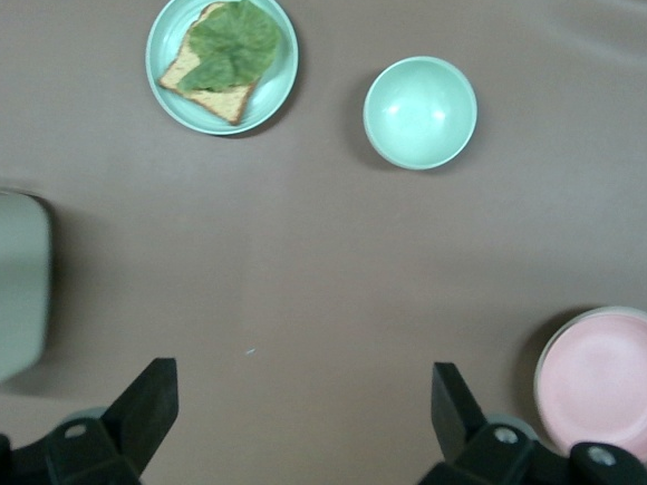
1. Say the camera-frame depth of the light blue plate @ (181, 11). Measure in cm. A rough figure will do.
57 cm
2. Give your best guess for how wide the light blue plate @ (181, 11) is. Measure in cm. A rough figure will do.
20 cm
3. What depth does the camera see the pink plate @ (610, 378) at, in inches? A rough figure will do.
22 in
